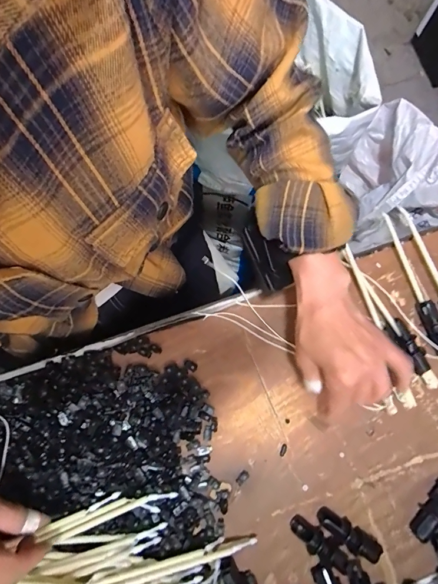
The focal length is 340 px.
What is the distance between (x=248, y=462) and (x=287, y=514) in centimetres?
6.5

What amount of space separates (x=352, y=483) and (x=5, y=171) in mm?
427

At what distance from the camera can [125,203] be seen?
0.231 metres

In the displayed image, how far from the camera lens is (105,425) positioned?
36.6 centimetres

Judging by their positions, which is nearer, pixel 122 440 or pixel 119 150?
pixel 119 150

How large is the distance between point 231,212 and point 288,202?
40.2 centimetres

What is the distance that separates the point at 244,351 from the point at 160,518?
0.192 m

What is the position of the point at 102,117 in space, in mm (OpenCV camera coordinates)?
(-62, -93, 183)

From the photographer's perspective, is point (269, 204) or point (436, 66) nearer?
point (269, 204)

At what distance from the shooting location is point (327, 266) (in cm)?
30.5

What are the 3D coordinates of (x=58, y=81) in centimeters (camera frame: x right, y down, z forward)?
(-7.6, -10.0, 16.3)

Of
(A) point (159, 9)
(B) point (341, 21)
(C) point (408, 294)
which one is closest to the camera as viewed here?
(A) point (159, 9)

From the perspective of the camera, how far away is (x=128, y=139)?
7.78 inches

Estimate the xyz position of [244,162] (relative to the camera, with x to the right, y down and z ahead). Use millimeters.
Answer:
(25, -129, 342)

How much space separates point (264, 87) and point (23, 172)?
18.7 centimetres

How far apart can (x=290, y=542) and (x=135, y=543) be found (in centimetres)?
16.1

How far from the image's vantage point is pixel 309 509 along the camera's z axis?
37.2 cm

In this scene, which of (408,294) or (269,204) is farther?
(408,294)

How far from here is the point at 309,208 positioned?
293 millimetres

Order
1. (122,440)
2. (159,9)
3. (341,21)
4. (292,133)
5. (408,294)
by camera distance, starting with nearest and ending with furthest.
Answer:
(159,9), (292,133), (122,440), (408,294), (341,21)

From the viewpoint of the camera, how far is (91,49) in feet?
0.522

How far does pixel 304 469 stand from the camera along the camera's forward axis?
38.0cm

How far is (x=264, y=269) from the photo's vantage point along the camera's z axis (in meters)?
0.335
